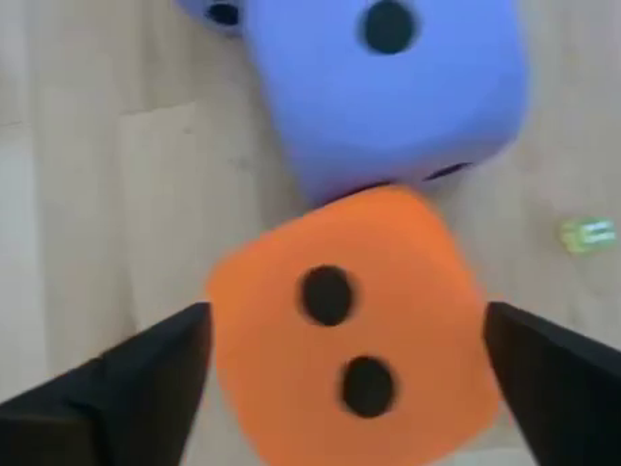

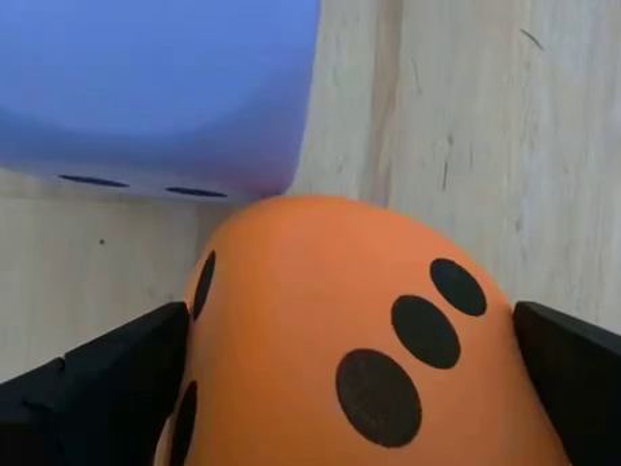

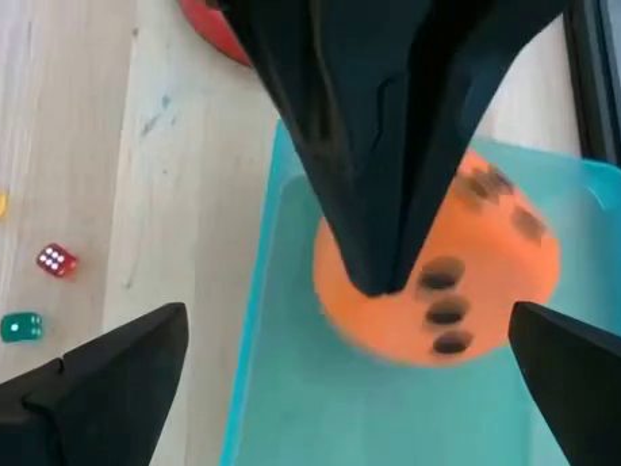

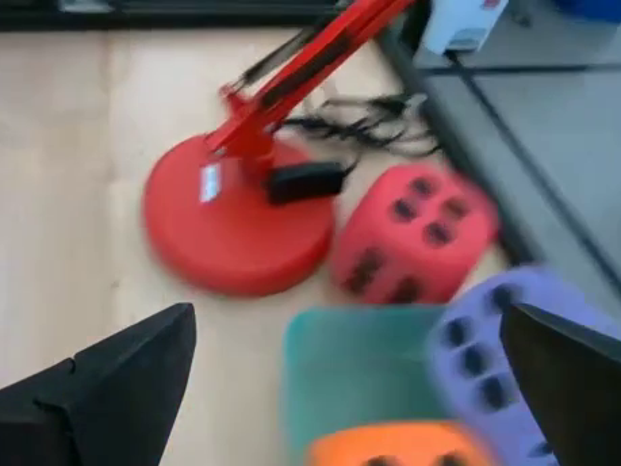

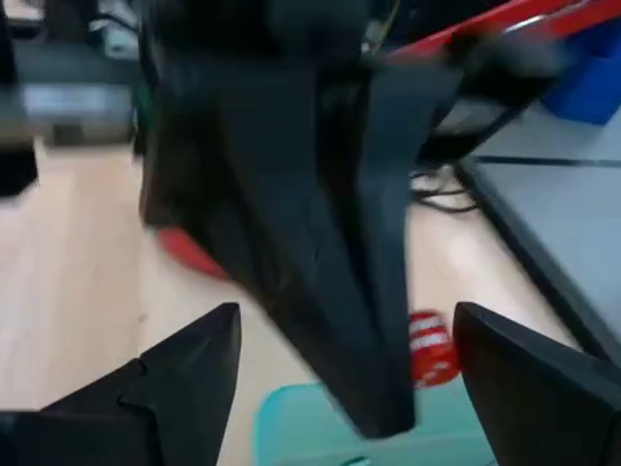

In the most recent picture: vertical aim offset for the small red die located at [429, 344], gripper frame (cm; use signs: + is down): +0.3
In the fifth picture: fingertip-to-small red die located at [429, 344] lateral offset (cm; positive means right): +1.9
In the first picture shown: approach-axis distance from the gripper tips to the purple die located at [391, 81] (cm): 4.2
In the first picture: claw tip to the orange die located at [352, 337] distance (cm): 1.6
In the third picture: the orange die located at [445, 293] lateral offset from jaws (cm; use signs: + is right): +4.2
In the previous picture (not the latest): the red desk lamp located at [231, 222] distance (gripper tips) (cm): 21.0
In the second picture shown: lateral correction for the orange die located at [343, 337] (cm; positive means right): -0.4
